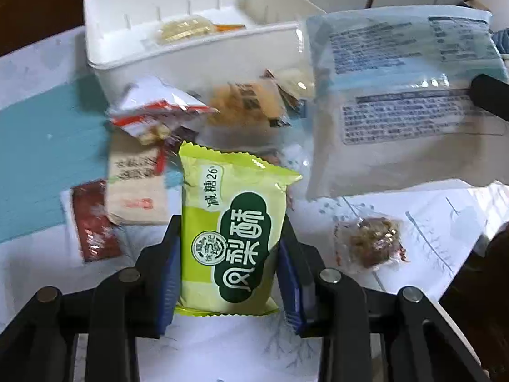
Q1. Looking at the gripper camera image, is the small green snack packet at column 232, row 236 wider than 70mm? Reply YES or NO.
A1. NO.

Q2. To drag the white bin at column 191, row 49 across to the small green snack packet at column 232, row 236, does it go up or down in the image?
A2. Down.

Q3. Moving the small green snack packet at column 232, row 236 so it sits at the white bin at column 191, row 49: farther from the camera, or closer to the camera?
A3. Farther.

